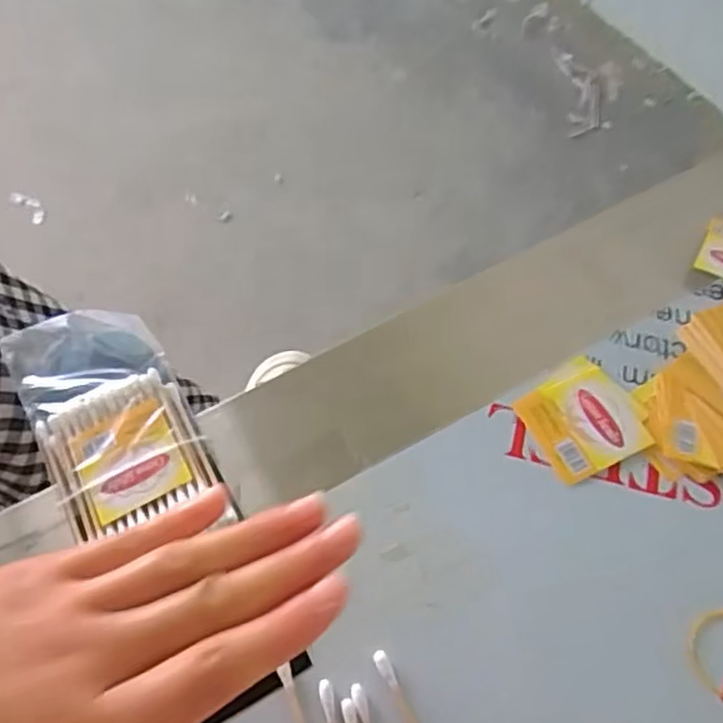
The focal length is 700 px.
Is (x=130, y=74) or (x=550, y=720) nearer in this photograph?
(x=550, y=720)

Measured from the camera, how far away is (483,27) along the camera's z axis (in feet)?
3.744

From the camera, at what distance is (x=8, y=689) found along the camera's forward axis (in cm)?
19.0

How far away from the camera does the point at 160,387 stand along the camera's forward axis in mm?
310

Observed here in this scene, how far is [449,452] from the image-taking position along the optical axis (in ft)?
0.971

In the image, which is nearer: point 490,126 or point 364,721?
point 364,721

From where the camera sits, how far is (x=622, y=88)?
1063 millimetres

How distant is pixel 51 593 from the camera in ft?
0.709

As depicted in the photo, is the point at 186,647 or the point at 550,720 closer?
the point at 186,647

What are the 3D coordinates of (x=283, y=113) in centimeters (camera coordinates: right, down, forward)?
(-11.0, -35.0, 99.1)

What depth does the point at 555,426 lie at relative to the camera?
0.297 meters

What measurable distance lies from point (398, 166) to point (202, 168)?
27.1 cm

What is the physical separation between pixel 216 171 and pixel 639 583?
0.829 meters

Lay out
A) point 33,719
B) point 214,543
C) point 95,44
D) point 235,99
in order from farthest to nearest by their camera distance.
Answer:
point 95,44
point 235,99
point 214,543
point 33,719

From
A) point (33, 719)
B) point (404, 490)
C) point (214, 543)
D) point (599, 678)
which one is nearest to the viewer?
point (33, 719)

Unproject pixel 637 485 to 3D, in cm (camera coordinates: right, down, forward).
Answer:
(11.3, 5.1, 28.6)

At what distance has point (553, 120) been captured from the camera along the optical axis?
3.370 ft

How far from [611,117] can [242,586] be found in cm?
102.6

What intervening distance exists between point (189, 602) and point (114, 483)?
0.292 ft

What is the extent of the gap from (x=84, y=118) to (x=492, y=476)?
3.274ft

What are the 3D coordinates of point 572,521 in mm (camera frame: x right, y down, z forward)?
(85, 64, 281)

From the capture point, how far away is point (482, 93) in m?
1.014

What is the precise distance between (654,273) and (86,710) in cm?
29.8
